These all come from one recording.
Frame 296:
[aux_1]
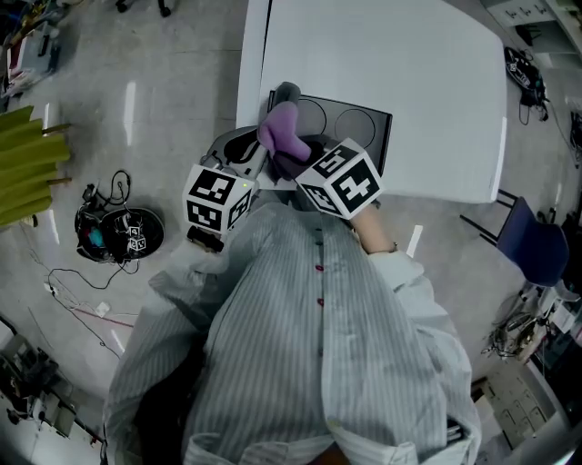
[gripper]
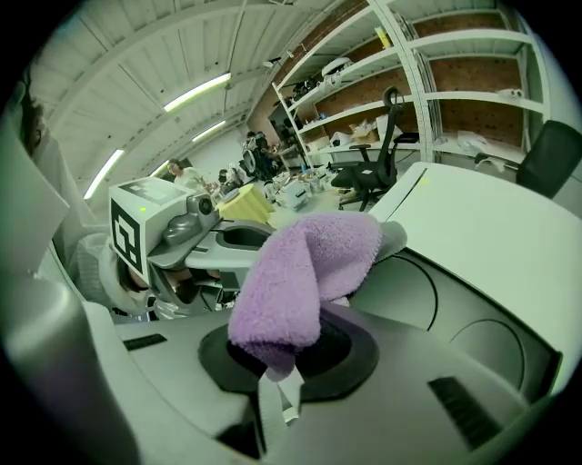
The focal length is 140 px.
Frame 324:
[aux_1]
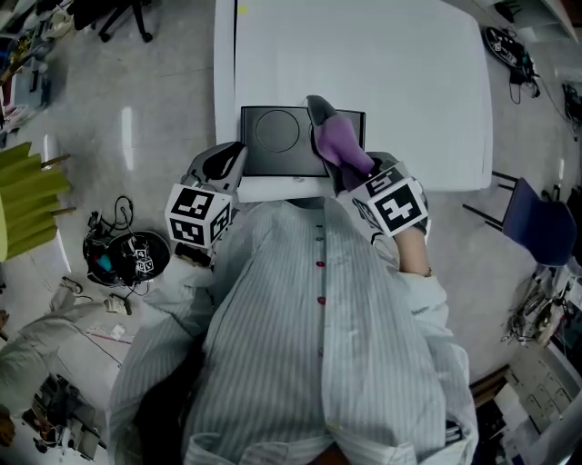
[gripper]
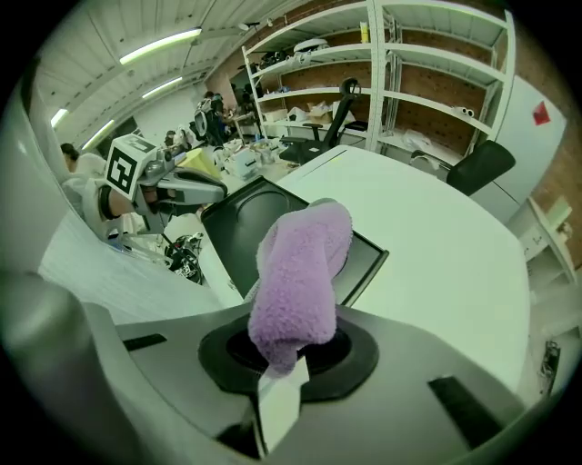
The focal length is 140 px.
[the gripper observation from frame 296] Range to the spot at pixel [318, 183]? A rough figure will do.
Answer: The depth is 2.2 m.
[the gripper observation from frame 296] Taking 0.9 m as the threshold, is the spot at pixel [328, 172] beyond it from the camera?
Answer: yes
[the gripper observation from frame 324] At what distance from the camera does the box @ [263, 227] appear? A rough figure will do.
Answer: 0.2 m or so.
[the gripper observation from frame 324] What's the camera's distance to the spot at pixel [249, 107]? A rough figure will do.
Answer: Looks like 2.5 m.
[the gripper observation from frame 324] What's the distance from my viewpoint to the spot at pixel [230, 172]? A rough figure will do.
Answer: Estimated at 2.2 m.
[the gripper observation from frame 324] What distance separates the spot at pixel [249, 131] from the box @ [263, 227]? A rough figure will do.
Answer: ~4.5 m
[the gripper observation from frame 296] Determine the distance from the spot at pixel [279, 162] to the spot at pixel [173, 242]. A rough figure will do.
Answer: Roughly 3.9 m in a straight line.
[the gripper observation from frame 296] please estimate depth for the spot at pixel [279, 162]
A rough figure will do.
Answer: 3.5 m.
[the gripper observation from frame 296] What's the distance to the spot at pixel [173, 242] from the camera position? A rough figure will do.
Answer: I'd estimate 0.1 m.
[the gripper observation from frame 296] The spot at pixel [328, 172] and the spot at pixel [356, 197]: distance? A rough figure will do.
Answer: My estimate is 0.9 m.
